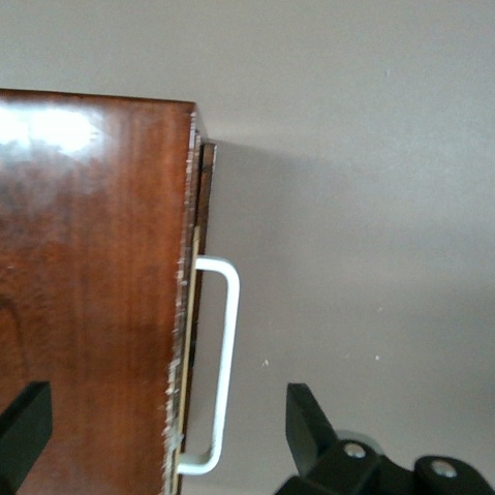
<question>L/R offset to the white bar handle from the tips (centimetres)? Return JSON. Positive means right.</question>
<answer>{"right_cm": 0.5}</answer>
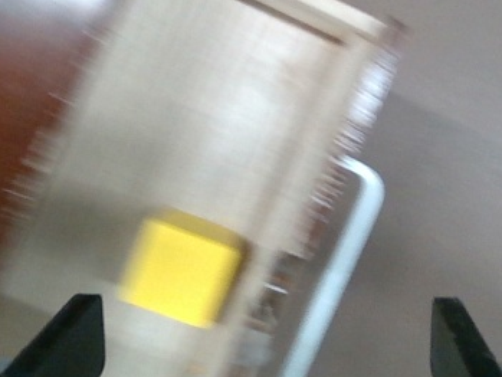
<question>L/R offset to the yellow block from the tips (centimetres)? Return JSON. Use signs: + is right.</question>
<answer>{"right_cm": -5.5}</answer>
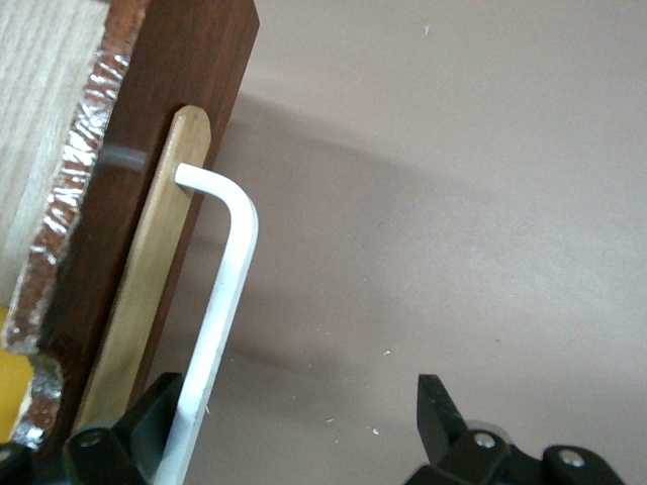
<question>L/R offset to the yellow block from the tips (centimetres)? Return JSON. Count right as positive.</question>
<answer>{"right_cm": -10.7}</answer>
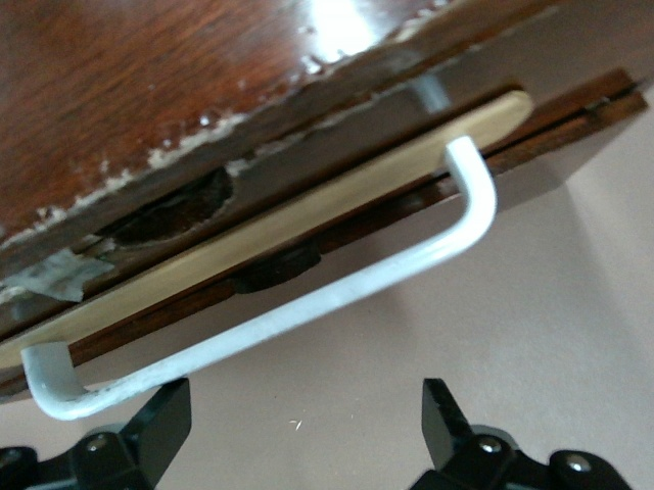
<question>L/R offset to the white bar handle from the tips (centimetres)? Return JSON. Count right as positive.</question>
<answer>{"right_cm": -7.2}</answer>
